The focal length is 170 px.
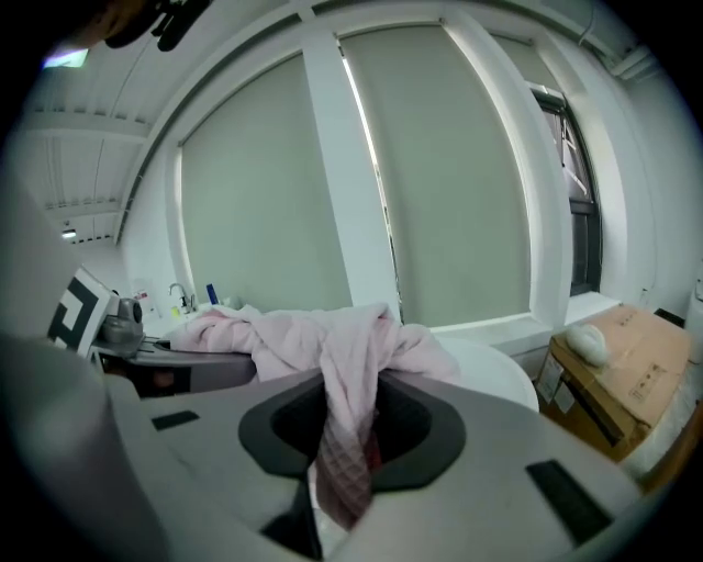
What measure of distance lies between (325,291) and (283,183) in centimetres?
68.4

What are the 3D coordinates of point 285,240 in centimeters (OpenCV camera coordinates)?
(-42.0, -27.3, 92.0)

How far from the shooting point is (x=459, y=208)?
68.9cm

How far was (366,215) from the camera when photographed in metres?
0.658

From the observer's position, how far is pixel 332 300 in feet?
3.122

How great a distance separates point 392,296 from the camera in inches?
28.29

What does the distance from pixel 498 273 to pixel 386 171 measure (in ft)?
2.567

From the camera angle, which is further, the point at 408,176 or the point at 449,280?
the point at 449,280

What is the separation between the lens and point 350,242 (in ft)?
2.292

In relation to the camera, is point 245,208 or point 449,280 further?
point 245,208

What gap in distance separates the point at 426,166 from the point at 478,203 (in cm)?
31.3

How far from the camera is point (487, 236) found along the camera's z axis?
0.688 m

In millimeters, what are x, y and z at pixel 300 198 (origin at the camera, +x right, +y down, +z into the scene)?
(-310, -497, 837)

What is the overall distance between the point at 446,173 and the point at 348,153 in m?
0.476

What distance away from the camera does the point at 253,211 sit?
0.914 metres

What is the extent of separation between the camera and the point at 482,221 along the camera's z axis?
2.216ft

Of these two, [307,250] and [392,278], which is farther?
[307,250]

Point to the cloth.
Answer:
(345,429)
